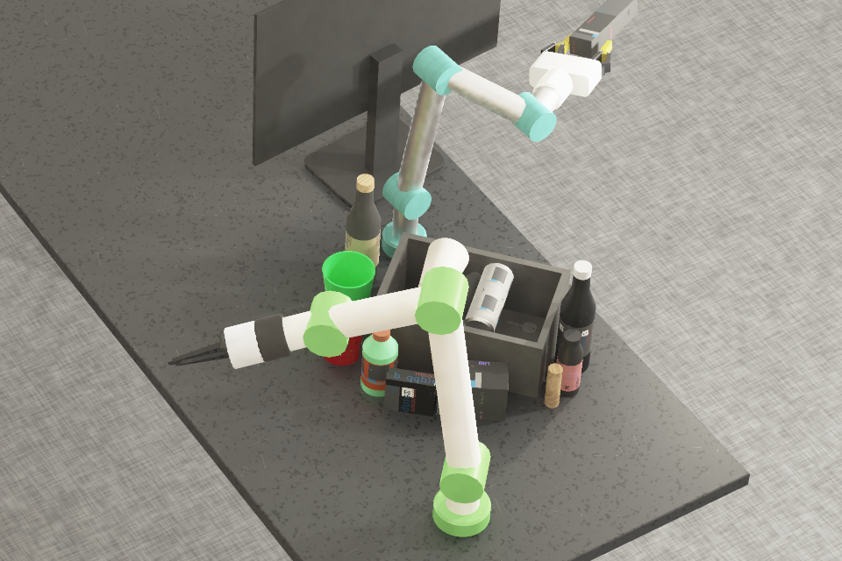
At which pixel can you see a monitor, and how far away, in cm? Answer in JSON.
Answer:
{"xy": [352, 77], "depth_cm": 548.8}

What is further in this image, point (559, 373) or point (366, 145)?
point (366, 145)

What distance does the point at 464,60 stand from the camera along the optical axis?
18.627ft

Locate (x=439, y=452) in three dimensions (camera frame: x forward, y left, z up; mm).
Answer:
(5192, -32, -288)

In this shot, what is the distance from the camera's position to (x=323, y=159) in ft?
18.64

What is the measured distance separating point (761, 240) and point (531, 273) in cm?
157.9

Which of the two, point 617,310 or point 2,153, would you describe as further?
point 617,310

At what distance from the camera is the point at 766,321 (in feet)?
21.84

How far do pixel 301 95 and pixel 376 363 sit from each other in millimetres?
522

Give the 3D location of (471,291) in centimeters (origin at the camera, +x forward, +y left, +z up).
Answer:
(534.5, -8.7, -1.9)

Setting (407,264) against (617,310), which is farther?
(617,310)

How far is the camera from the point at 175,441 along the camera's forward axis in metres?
6.33

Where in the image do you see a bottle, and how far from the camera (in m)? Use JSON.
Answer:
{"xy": [364, 223], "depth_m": 5.359}

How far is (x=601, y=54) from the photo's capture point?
17.927 feet

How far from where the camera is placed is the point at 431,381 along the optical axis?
204.82 inches

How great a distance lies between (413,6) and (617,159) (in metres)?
1.60

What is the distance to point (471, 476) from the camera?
4964mm

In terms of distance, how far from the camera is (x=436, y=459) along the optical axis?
5180 millimetres

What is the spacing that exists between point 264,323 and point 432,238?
1.842ft
